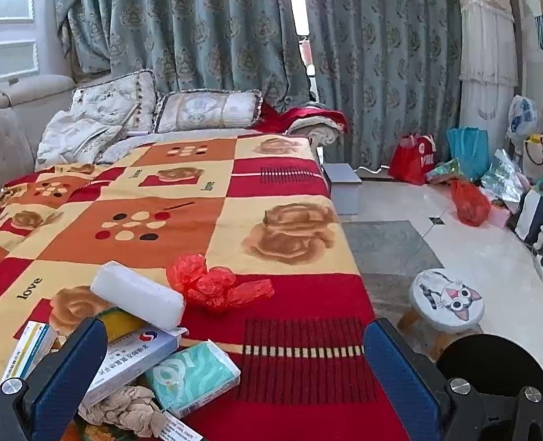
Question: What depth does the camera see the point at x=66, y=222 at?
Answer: 567 mm

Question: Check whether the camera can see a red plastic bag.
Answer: Yes

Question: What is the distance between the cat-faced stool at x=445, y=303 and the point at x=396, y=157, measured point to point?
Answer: 1536 mm

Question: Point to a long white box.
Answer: x=135, y=360

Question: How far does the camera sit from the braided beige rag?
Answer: 194 mm

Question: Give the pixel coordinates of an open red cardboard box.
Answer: No open red cardboard box in view

